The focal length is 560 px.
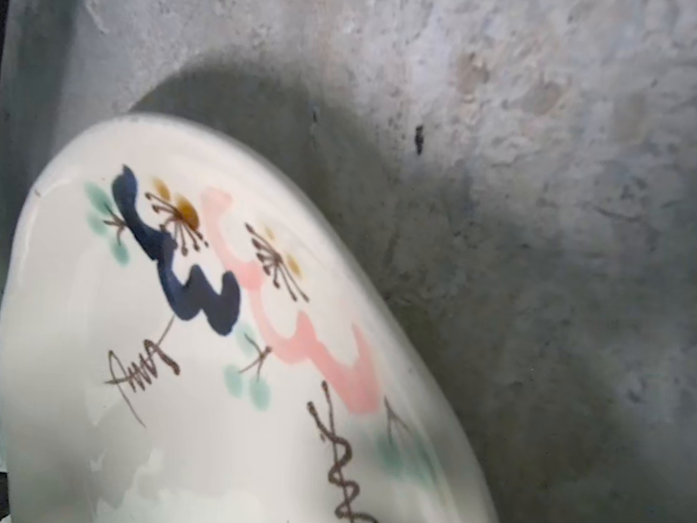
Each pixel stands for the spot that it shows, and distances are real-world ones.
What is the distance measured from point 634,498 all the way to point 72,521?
0.17 m

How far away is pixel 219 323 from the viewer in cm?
12.6

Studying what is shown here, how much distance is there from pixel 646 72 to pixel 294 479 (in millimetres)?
93

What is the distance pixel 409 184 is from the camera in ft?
0.34

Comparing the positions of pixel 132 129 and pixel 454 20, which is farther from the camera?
pixel 132 129

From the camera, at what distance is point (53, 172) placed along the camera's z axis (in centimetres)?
14.1

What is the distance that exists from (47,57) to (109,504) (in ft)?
0.45

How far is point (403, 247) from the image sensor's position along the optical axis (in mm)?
106

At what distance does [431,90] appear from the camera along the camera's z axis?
0.330 feet

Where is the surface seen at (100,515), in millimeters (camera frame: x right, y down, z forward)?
(-78, 76, 176)

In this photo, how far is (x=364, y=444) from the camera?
0.10m

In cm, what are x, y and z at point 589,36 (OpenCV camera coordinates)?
(3.5, -3.0, 8.2)

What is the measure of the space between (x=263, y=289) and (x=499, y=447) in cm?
5.3

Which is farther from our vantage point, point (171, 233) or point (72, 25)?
point (72, 25)

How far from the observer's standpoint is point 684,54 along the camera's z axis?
0.07 m

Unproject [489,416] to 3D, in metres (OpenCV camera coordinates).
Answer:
(0.025, 0.026, 0.096)

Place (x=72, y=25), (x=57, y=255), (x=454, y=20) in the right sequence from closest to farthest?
(x=454, y=20) < (x=57, y=255) < (x=72, y=25)

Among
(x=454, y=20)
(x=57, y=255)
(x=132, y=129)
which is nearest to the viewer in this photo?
(x=454, y=20)

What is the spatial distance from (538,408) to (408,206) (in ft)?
0.13

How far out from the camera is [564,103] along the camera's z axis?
85 millimetres

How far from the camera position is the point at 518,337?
0.300ft

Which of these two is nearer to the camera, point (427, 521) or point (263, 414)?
point (427, 521)
